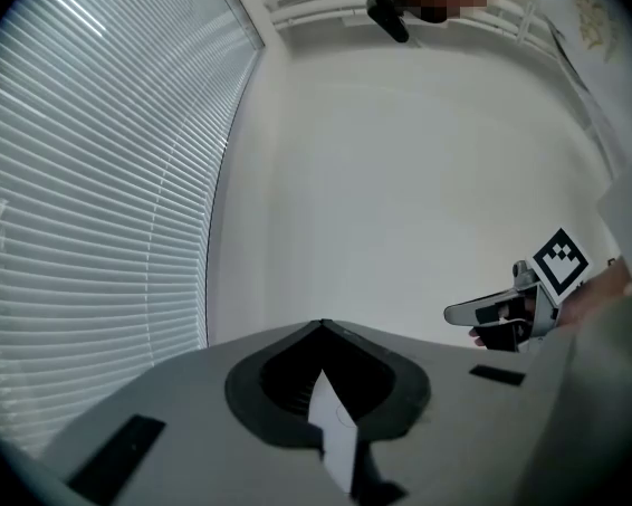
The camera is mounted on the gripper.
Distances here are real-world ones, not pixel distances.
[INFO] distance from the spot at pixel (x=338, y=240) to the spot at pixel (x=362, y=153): 0.40 meters.
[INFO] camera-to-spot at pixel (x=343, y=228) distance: 0.63 meters.
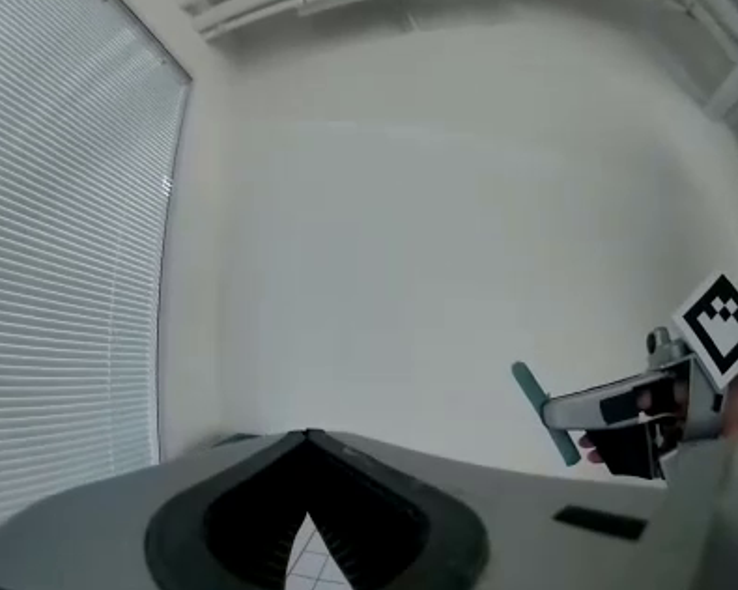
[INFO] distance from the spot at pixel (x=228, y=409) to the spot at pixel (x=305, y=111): 1.34 meters.
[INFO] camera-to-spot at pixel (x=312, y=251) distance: 1.01 meters.
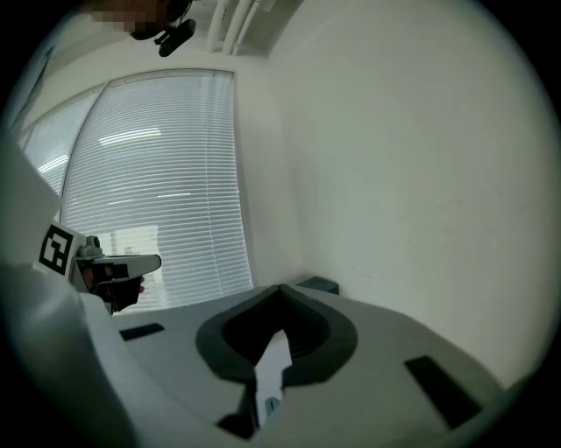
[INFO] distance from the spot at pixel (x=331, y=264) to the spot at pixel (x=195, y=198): 0.68 meters.
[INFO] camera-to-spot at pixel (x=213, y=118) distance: 0.61 meters.
